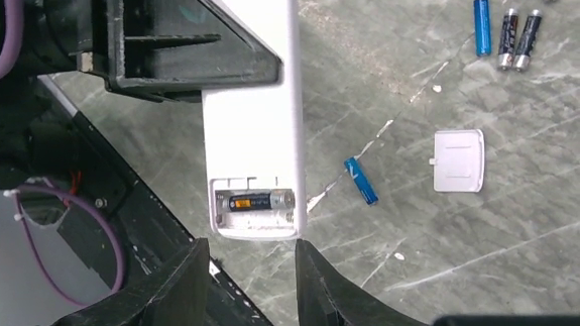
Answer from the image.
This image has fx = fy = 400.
Coming at the blue battery at [482, 6] from the side nearest the gripper: is that from the left or right in the image? Left
Suppose a half-photo thumbnail must include the blue battery at [482, 6]. Which half, right or left, should it show? Right
